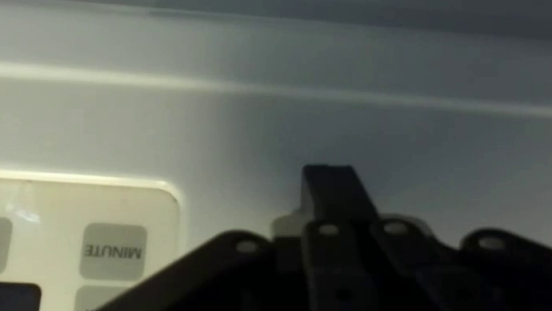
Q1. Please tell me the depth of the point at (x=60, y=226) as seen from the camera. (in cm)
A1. I'd estimate 17.1 centimeters.

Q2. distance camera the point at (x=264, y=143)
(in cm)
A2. 18.6 centimeters from the camera.

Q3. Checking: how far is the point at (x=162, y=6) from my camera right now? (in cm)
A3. Roughly 30.9 centimeters.

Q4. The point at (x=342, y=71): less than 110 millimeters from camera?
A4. no

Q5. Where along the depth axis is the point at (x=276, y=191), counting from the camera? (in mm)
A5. Estimated at 182 millimeters.

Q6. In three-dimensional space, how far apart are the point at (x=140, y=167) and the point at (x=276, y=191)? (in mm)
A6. Best guess: 42 millimeters.

